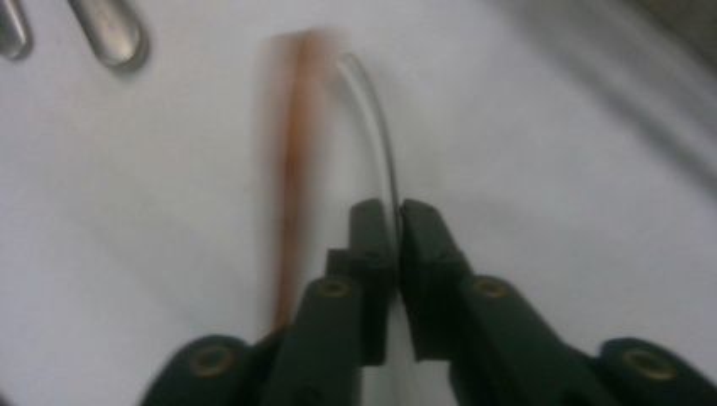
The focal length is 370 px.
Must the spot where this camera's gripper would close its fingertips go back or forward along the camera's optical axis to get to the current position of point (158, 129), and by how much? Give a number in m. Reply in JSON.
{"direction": "forward", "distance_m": 0.018}

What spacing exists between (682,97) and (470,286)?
10.5 centimetres

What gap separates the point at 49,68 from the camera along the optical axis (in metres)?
0.134

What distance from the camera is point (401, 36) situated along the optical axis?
12.3 cm

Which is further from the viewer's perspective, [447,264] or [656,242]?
[656,242]

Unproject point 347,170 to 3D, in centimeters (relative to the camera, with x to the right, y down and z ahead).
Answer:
(-0.4, -1.1, 12.5)

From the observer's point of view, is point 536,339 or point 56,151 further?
point 56,151

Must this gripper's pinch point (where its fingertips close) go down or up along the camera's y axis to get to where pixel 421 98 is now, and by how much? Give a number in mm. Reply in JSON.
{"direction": "up", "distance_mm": 41}

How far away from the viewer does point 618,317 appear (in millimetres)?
118

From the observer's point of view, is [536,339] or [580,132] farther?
[580,132]

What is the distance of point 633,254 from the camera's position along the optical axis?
117mm

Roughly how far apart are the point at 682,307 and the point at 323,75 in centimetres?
13.8

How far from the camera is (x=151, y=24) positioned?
130 mm

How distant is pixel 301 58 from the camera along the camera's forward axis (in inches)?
4.95

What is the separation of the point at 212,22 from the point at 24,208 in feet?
0.321

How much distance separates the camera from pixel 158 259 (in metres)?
0.131

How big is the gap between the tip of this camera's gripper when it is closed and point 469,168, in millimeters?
34

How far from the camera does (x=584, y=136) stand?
0.386 feet

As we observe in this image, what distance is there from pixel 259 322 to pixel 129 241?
57 mm

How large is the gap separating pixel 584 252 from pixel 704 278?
3.7cm

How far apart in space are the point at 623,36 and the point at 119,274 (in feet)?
0.620

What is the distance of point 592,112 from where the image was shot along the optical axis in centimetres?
11.7

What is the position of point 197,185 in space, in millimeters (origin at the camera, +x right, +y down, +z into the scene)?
(-57, -6, 130)

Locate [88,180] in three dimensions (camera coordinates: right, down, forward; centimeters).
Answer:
(-9.8, -0.8, 13.3)

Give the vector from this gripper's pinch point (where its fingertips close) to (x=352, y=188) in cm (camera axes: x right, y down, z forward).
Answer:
(-1.1, -1.1, 1.2)
